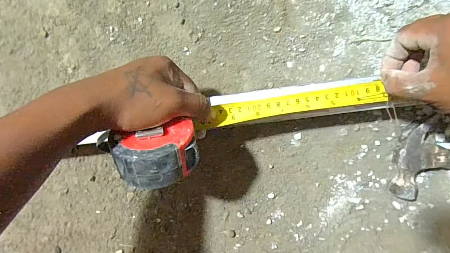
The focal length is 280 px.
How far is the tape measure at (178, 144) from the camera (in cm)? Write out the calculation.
Opposite edges: (116, 166), (379, 79)
Real size: about 26.5 cm
Size in pixels = sqrt((379 - 116)^2 + (166 - 79)^2) = 277 px
Depth = focal length * real size / size in pixels = 280 * 26.5 / 277 = 26.8 cm
